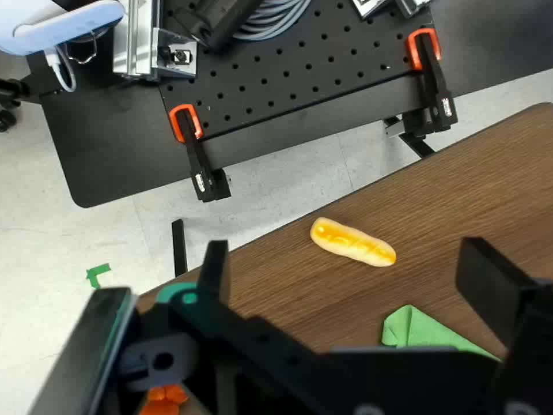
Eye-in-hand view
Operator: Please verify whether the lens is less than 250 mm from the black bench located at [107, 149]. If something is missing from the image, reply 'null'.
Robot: no
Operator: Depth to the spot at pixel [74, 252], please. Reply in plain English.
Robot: It's 1284 mm away.
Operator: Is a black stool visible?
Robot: no
